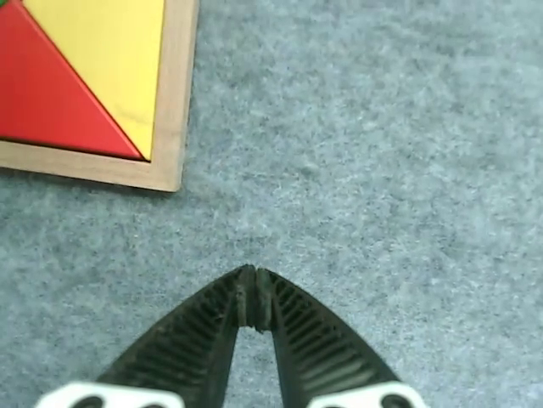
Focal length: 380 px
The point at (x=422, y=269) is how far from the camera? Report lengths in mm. 164
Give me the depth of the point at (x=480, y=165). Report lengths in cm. 15.5
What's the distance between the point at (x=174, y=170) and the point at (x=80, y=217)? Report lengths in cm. 4.7
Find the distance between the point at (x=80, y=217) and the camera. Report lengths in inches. 6.2
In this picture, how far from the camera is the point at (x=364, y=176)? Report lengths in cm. 15.6
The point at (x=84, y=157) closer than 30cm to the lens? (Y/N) Y.
